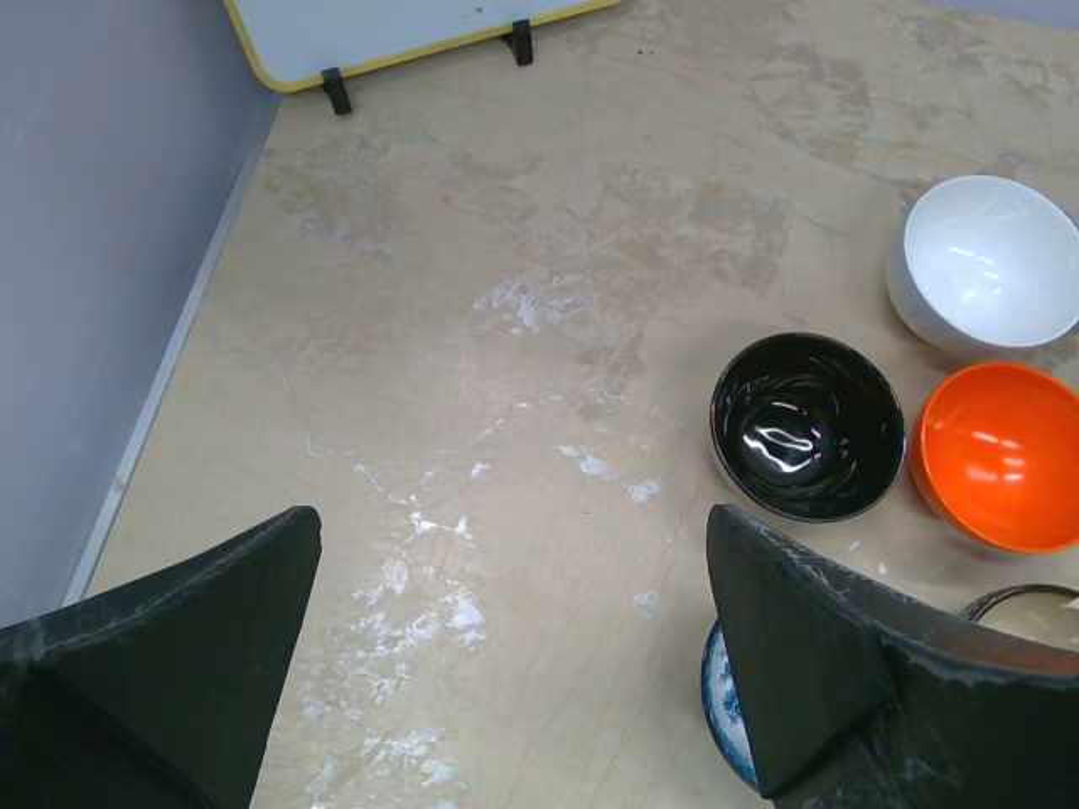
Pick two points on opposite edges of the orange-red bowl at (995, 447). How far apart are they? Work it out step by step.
Physical span ≈ 10.8 cm
Opposite edges: (994, 363), (994, 545)
Span in pixels = 545 − 363 = 182 px
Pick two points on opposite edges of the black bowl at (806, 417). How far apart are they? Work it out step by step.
Physical span ≈ 11.1 cm
Opposite edges: (737, 356), (879, 498)
Span in pixels = √((879 − 737)² + (498 − 356)²) = 201 px
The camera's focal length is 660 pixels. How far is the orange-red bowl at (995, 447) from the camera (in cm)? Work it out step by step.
Depth = focal length × physical span ÷ span in pixels = 660 × 10.8 ÷ 182 = 39.2 cm
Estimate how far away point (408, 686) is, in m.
0.382
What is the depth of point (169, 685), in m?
0.089
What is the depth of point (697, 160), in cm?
49.0
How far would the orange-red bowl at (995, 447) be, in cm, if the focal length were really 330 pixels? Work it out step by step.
Depth = focal length × physical span ÷ span in pixels = 330 × 10.8 ÷ 182 = 19.6 cm
